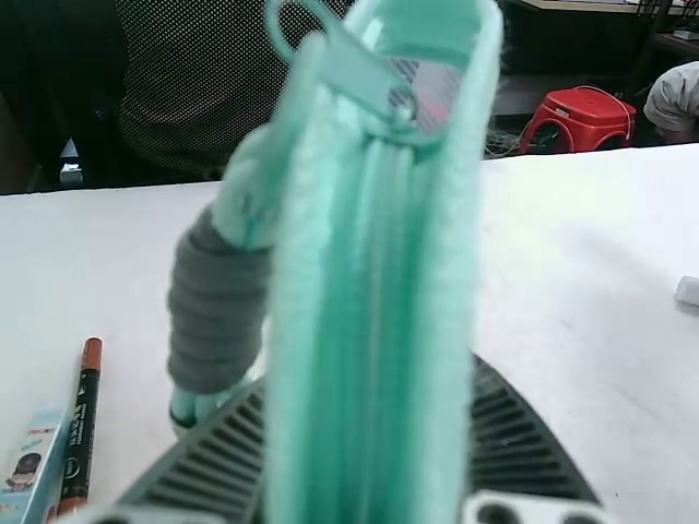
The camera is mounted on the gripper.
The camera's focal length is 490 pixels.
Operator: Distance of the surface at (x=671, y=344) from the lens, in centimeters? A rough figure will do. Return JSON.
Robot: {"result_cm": 34}
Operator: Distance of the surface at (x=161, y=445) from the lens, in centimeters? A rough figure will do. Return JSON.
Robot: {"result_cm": 26}
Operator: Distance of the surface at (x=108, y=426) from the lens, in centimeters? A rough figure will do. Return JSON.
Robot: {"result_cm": 26}
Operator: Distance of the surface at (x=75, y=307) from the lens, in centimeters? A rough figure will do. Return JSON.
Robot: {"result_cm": 33}
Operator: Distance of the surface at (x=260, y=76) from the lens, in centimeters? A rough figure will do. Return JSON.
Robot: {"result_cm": 60}
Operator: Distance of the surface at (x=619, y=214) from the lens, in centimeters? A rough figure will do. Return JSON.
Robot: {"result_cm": 48}
